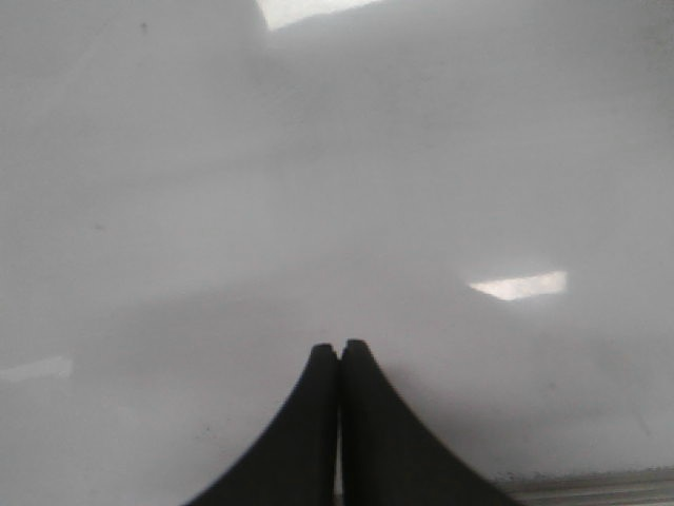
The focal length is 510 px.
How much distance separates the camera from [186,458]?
17.7cm

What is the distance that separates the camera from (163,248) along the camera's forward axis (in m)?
0.173

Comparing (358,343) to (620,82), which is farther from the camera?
(620,82)

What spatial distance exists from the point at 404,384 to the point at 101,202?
0.386ft

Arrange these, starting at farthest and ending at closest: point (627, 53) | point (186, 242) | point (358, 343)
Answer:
point (186, 242)
point (627, 53)
point (358, 343)

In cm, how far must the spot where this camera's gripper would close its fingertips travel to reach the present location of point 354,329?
4.8

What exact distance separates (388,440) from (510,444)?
0.321 feet

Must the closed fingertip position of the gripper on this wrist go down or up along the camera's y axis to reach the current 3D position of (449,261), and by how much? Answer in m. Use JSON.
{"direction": "up", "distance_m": 0.026}

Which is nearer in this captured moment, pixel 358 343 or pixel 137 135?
pixel 358 343

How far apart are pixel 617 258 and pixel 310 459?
4.67 inches

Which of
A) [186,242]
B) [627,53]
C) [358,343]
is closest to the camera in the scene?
[358,343]

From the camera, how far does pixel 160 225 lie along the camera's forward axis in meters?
0.173

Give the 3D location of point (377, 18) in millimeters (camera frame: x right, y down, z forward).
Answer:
(11, -68, 157)

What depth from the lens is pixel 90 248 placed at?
0.178 meters

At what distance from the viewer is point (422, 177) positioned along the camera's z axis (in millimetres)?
158

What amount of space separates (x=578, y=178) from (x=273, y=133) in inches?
3.67

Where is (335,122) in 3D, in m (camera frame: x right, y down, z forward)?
(-0.002, -0.037, 0.162)

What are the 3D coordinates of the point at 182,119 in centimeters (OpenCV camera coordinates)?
(-5.2, -4.0, 16.9)

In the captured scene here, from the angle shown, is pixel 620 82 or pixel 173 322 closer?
pixel 620 82

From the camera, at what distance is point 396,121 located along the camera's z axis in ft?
0.520

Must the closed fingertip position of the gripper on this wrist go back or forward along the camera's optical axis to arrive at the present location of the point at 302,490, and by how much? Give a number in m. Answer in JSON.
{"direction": "back", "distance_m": 0.054}

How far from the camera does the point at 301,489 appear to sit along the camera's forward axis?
0.063m

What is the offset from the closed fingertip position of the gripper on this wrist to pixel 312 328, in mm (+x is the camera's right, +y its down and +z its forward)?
(-10, -4, 50)

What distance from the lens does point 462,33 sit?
15.3 centimetres

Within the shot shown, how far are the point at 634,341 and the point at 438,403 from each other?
60 mm

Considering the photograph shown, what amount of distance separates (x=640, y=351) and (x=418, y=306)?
6.4 centimetres

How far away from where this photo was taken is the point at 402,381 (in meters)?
0.163
